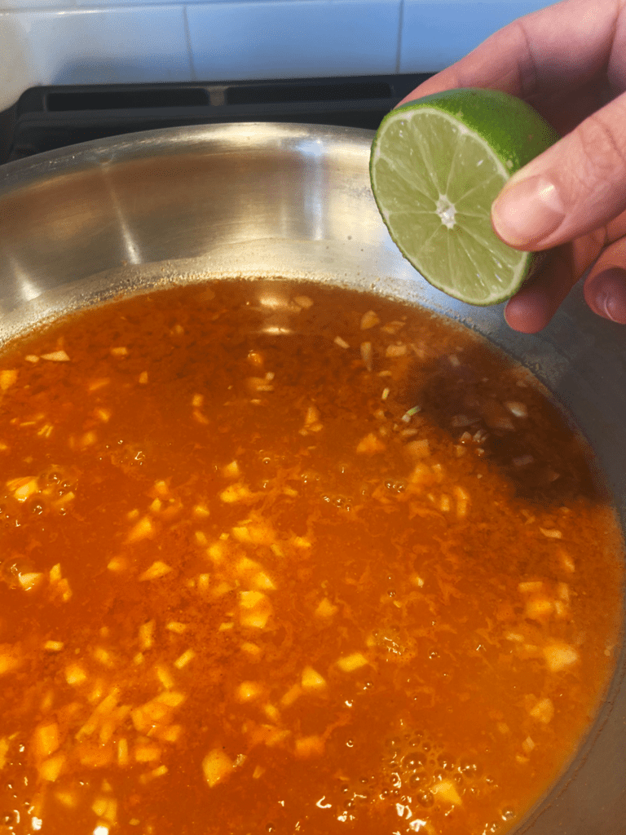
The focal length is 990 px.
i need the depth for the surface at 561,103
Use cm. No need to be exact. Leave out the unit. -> 27
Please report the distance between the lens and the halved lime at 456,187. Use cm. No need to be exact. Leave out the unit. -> 22
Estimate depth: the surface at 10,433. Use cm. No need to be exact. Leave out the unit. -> 26
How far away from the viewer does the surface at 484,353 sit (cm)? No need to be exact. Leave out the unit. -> 29
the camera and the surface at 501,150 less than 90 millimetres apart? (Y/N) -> N.
